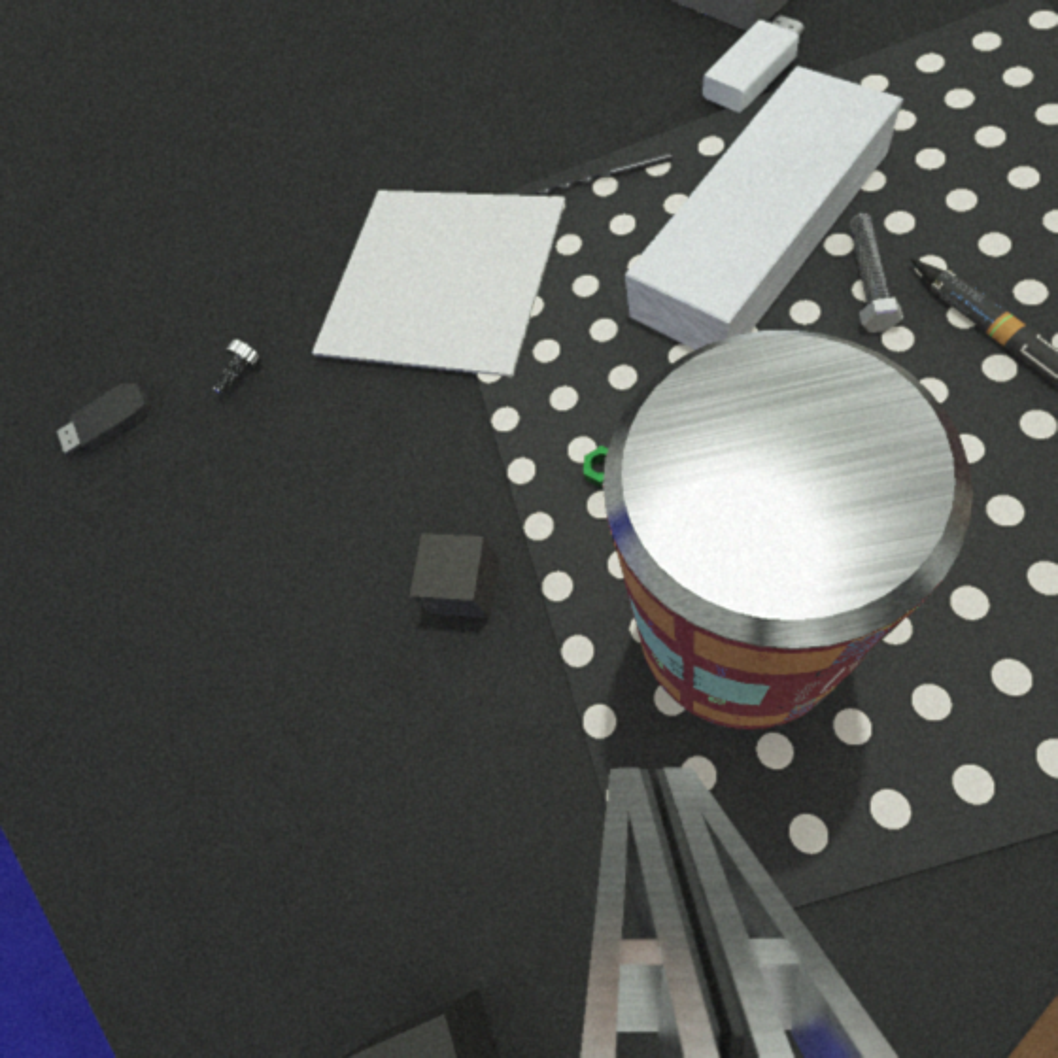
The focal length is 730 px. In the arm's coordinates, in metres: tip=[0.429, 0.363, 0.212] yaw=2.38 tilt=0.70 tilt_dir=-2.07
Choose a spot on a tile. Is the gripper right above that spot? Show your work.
Tile: pixel (443, 282)
Spot straight below the gripper: (675, 812)
Gap right in the picture ≈ -0.086 m
Gap up in the picture ≈ 0.221 m
Picture right, in the arm's axes = (cos(yaw), sin(yaw)) = (cos(2.38), sin(2.38)) = (-0.724, 0.690)
Picture up, in the arm's axes = (-sin(yaw), cos(yaw)) = (-0.690, -0.724)
Move = gap right · picture right + gap up · picture up = -0.086 · (-0.724, 0.690) + 0.221 · (-0.690, -0.724) = (-0.090, -0.219) m
Goal = tip + move = (0.429, 0.363) + (-0.090, -0.219) = (0.339, 0.144) m
Length of the move = √((-0.090)² + (-0.219)²) = 0.237 m
Lined up (within 0.02 m)? 0.237 ≥ 0.02, so no
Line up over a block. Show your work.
Block: pixel (454, 575)
Spot straight below the gripper: (675, 812)
Gap right in the picture ≈ -0.069 m
Gap up in the picture ≈ 0.077 m
Picture right, in the arm's axes = (cos(yaw), sin(yaw)) = (cos(2.38), sin(2.38)) = (-0.724, 0.690)
Picture up, in the arm's axes = (-sin(yaw), cos(yaw)) = (-0.690, -0.724)
Move = gap right · picture right + gap up · picture up = -0.069 · (-0.724, 0.690) + 0.077 · (-0.690, -0.724) = (-0.003, -0.103) m
Goal = tip + move = (0.429, 0.363) + (-0.003, -0.103) = (0.426, 0.260) m
Length of the move = √((-0.003)² + (-0.103)²) = 0.103 m
Lined up already (within 0.02 m)? 0.103 ≥ 0.02, so no
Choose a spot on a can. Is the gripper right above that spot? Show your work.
Can: pixel (779, 518)
Spot straight below the gripper: (675, 812)
Gap right in the picture ≈ 0.024 m
Gap up in the picture ≈ 0.047 m
Picture right, in the arm's axes = (cos(yaw), sin(yaw)) = (cos(2.38), sin(2.38)) = (-0.724, 0.690)
Picture up, in the arm's axes = (-sin(yaw), cos(yaw)) = (-0.690, -0.724)
Move = gap right · picture right + gap up · picture up = 0.024 · (-0.724, 0.690) + 0.047 · (-0.690, -0.724) = (-0.050, -0.017) m
Goal = tip + move = (0.429, 0.363) + (-0.050, -0.017) = (0.379, 0.346) m
Length of the move = √((-0.050)² + (-0.017)²) = 0.053 m
Lined up (within 0.02 m)? 0.053 ≥ 0.02, so no
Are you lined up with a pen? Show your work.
Pen: pixel (992, 320)
Spot straight below the gripper: (675, 812)
Gap right in the picture ≈ 0.123 m
Gap up in the picture ≈ 0.163 m
Picture right, in the arm's axes = (cos(yaw), sin(yaw)) = (cos(2.38), sin(2.38)) = (-0.724, 0.690)
Picture up, in the arm's axes = (-sin(yaw), cos(yaw)) = (-0.690, -0.724)
Move = gap right · picture right + gap up · picture up = 0.123 · (-0.724, 0.690) + 0.163 · (-0.690, -0.724) = (-0.202, -0.033) m
Goal = tip + move = (0.429, 0.363) + (-0.202, -0.033) = (0.227, 0.330) m
Length of the move = √((-0.202)² + (-0.033)²) = 0.205 m
Lined up (within 0.02 m)? 0.205 ≥ 0.02, so no
